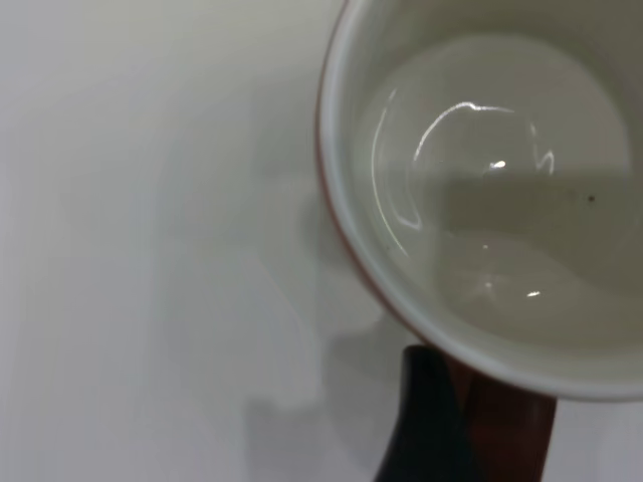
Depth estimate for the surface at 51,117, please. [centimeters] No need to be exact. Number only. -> 21
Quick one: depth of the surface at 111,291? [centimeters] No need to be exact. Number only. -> 21
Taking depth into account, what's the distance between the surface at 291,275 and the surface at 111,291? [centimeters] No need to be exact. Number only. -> 6
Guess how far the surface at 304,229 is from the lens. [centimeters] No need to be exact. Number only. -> 20
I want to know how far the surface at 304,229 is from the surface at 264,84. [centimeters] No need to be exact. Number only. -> 5
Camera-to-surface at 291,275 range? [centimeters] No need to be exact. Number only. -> 20
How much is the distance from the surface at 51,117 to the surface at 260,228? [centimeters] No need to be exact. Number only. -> 8
